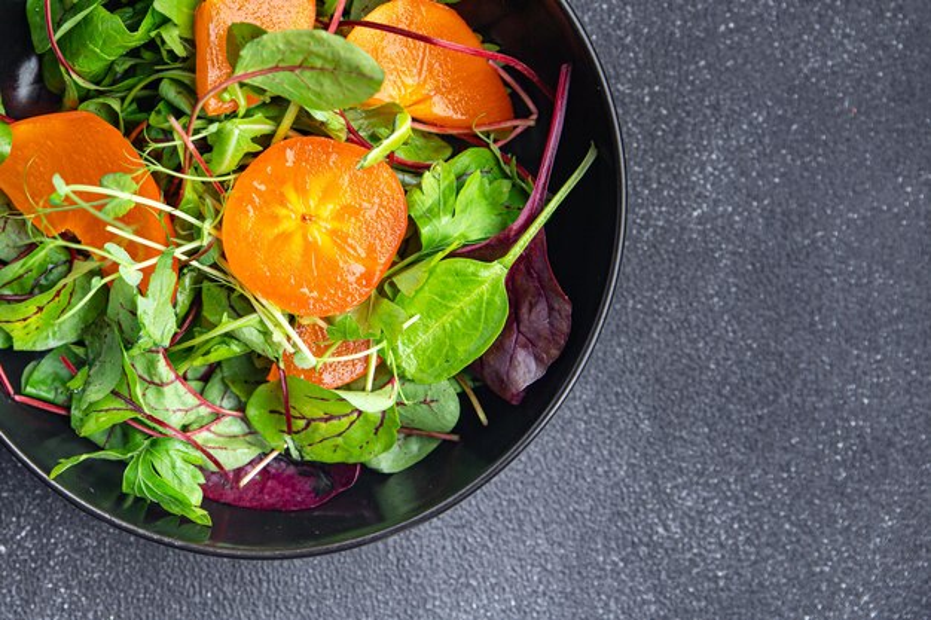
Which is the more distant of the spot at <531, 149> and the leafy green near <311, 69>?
The spot at <531, 149>.
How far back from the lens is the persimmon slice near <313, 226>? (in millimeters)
Roughly 528 mm.
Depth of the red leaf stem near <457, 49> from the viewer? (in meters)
Roughly 0.541 m.
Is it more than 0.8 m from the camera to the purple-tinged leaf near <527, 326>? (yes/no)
No.
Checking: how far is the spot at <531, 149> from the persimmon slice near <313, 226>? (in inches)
Roughly 3.9 in.
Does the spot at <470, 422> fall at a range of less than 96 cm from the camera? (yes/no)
Yes.
